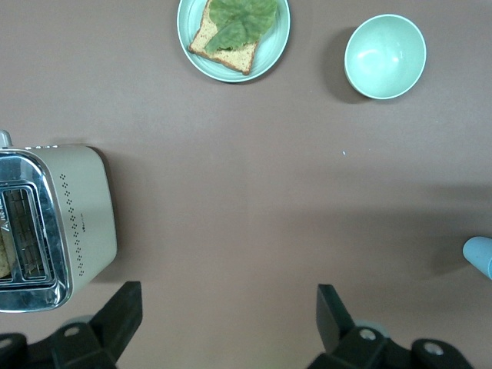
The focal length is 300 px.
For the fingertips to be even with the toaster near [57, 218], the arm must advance 10.6 inches.
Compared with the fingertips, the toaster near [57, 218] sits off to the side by 10.6 inches to the left.
